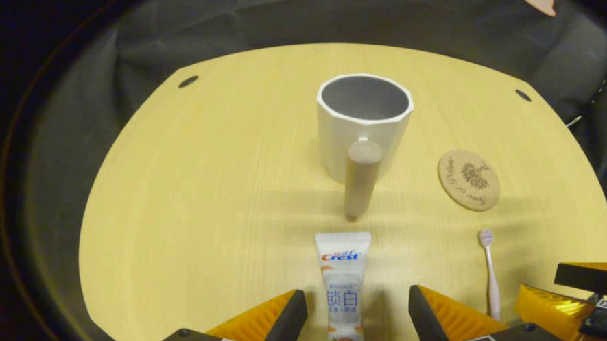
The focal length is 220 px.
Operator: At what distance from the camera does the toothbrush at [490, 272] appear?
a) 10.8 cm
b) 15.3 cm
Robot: b)
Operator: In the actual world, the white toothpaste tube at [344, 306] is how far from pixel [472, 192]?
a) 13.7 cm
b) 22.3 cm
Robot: b)
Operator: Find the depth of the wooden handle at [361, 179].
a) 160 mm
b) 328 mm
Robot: a)
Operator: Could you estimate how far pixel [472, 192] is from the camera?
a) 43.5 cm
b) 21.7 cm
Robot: b)
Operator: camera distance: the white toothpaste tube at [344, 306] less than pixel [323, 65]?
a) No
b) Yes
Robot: b)
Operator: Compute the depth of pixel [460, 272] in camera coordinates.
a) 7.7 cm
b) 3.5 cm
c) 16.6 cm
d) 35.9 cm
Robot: c)
